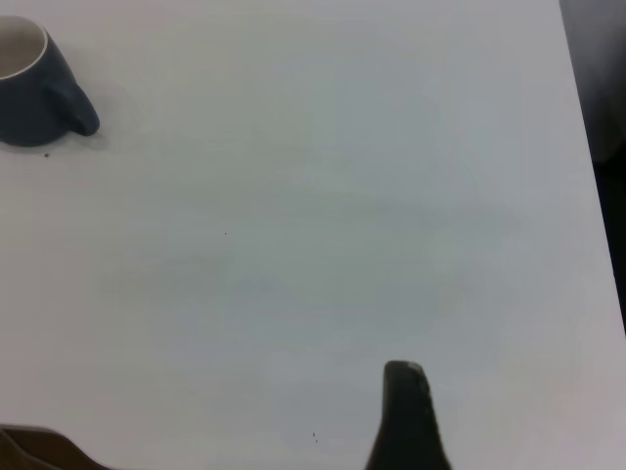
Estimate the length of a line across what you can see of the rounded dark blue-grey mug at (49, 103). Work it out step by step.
Real size ≈ 9.5 cm
Edge pixels: (49, 35), (49, 142)
Apparent size = 142 - 35 = 107 px
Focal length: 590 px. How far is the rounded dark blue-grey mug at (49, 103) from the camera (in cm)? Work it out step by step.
Distance from the camera = focal length · real size / apparent size = 590 · 9.5 / 107 = 52.4 cm
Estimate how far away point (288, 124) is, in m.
0.575
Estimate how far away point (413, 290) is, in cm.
50.0
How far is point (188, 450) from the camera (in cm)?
43.5
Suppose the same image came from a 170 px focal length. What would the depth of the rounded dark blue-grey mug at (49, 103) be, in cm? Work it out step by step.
Distance from the camera = focal length · real size / apparent size = 170 · 9.5 / 107 = 15.1 cm
